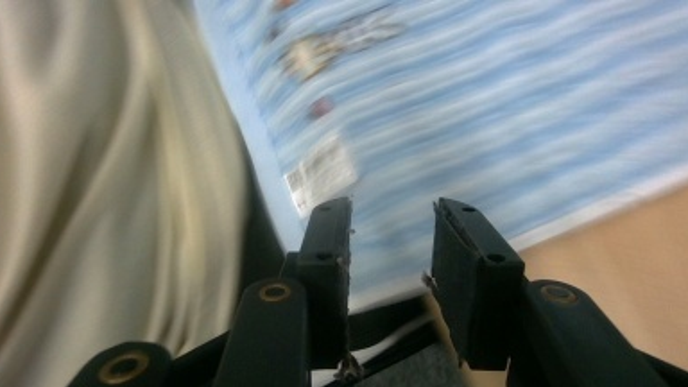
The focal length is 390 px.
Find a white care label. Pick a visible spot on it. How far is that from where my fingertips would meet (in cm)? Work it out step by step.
Where the fingertips would meet: at (384, 237), depth: about 11.2 cm
White care label: at (321, 180), depth: about 18.4 cm
Forward = object depth - fingertip depth = 18.4 - 11.2 = 7.2 cm
Right of the fingertips: about -2.4 cm
Down from the fingertips: about -2.3 cm
Distance = sqrt(forward^2 + right^2 + down^2) = sqrt(7.2^2 + (-2.4)^2 + (-2.3)^2) = 7.9 cm
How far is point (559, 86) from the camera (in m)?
0.191
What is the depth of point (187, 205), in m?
0.183
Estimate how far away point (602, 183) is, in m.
0.183
